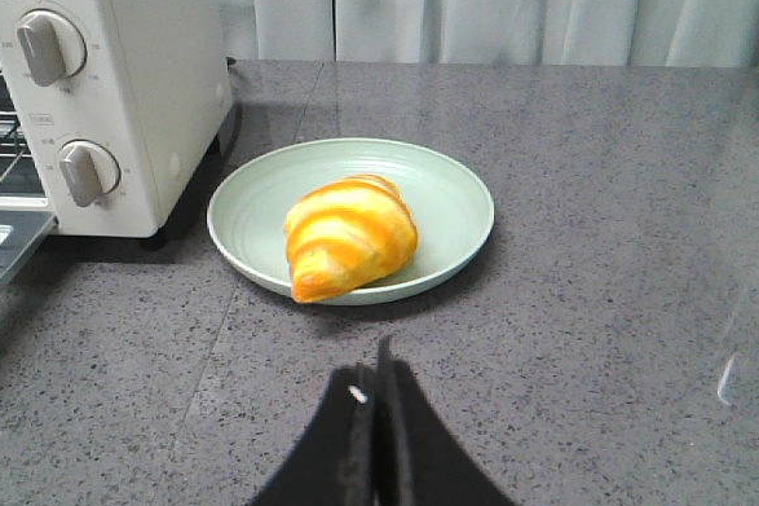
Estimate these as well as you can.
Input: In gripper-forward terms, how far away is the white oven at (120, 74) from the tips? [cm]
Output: Projected onto the approach axis, the distance from the fingertips to the white oven at (120, 74) comes to 25.8 centimeters.
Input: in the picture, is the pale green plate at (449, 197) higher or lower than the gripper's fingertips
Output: The pale green plate at (449, 197) is higher in the picture.
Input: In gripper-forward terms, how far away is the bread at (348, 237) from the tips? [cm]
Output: Projected onto the approach axis, the distance from the fingertips to the bread at (348, 237) comes to 23.7 centimeters.
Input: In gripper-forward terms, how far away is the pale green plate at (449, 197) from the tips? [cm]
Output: Projected onto the approach axis, the distance from the fingertips to the pale green plate at (449, 197) comes to 35.8 centimeters.
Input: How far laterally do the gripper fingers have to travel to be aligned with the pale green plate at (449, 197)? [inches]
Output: The horizontal offset in the image from the tool tip to the pale green plate at (449, 197) is 2.4 inches to the right.
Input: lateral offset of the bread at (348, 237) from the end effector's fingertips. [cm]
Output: To be in line with the bread at (348, 237), the fingertips should slide 1.2 centimeters to the left.
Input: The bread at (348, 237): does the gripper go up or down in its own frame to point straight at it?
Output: For pointing at the bread at (348, 237), the required vertical shift in the tool frame is down.
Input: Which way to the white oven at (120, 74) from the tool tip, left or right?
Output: Horizontally, the white oven at (120, 74) is offset from the gripper to the left.
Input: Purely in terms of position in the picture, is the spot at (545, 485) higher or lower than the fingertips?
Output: The spot at (545, 485) is lower in the picture.
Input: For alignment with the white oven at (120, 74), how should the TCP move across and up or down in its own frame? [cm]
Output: Aligning the claw with the white oven at (120, 74) in gripper coordinates takes 13.5 centimeters to the left and 3.3 centimeters up.
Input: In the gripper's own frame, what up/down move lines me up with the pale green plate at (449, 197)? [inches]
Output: For the arm to point straight at the pale green plate at (449, 197), its up/down shift in the gripper frame is 2.6 inches down.
